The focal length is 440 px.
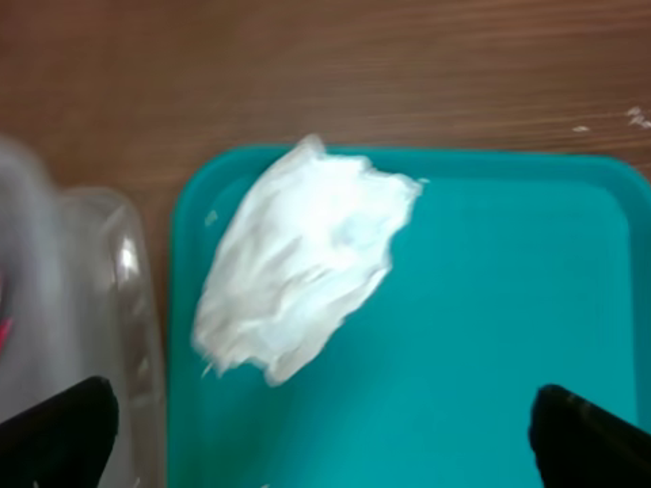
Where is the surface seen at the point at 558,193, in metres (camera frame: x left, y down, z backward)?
(-0.152, -0.033, -0.286)

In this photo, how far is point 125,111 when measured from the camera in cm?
25.5

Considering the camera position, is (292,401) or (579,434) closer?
(579,434)

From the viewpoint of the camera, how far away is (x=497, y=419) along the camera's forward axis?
0.270 metres

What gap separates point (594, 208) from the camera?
28.9 cm

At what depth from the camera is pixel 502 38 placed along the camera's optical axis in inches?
11.51

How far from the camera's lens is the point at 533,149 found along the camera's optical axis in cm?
29.0

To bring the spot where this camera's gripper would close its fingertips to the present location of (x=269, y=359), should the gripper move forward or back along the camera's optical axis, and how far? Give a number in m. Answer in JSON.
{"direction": "forward", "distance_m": 0.124}

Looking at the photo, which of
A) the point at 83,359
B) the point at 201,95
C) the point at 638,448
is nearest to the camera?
the point at 638,448

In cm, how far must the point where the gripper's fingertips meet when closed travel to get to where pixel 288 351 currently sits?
12.9

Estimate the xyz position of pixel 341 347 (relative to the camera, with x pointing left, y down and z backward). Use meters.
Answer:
(-0.009, 0.061, -0.260)

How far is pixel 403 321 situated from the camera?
10.49 inches

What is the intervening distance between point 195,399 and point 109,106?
0.574 ft

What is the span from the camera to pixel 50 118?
249 mm

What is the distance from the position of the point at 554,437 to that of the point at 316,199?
0.175 m

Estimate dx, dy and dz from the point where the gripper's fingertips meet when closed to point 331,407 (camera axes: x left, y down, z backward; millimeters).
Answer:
(-4, 61, -161)

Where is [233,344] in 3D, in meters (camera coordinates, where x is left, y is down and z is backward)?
(0.046, 0.051, -0.223)

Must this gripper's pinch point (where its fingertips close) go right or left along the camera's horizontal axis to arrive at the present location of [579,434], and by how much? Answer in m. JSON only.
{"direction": "right", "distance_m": 0.047}

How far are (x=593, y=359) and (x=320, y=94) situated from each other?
0.799 ft

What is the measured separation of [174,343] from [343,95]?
0.583 ft

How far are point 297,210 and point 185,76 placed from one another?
0.108 m

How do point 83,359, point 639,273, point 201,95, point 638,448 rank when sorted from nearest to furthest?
point 638,448 < point 83,359 < point 201,95 < point 639,273

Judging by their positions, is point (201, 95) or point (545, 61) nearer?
point (201, 95)

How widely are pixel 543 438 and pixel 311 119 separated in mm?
221

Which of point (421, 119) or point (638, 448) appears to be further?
point (421, 119)

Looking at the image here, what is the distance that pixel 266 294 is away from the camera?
0.780 ft

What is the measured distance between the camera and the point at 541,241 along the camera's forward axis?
0.930 ft
